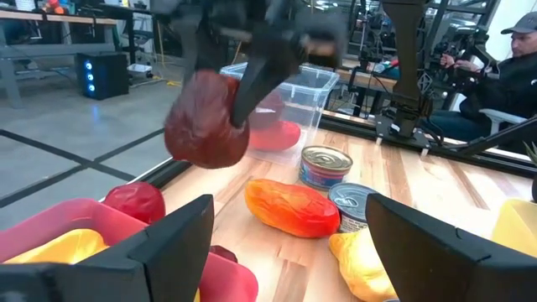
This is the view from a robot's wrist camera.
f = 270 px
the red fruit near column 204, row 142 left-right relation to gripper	left
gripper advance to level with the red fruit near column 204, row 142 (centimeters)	10.6
